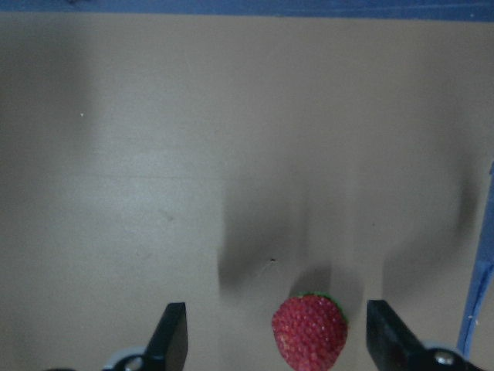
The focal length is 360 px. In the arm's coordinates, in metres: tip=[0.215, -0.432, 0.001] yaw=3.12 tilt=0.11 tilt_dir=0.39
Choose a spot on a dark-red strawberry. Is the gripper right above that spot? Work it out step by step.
Dark-red strawberry: at (309, 324)
Where the gripper would land: (275, 315)
Offset right in the image ~ 0.015 m
Offset up in the image ~ 0.005 m (measured in the arm's xy plane; from this camera angle, the point appears below the landing spot)
Image right, in the arm's axes = (cos(yaw), sin(yaw)) = (cos(3.12), sin(3.12)) = (-1.000, 0.022)
Image up, in the arm's axes = (-sin(yaw), cos(yaw)) = (-0.022, -1.000)
Move = offset right * image right + offset up * image up = 0.015 * (-1.000, 0.022) + 0.005 * (-0.022, -1.000) = (-0.015, -0.005) m
Target = tip + move = (0.215, -0.432) + (-0.015, -0.005) = (0.200, -0.437) m
Length of the move = sqrt((-0.015)**2 + (-0.005)**2) = 0.016 m
Lined up (within 0.02 m)? 0.016 < 0.02, so yes
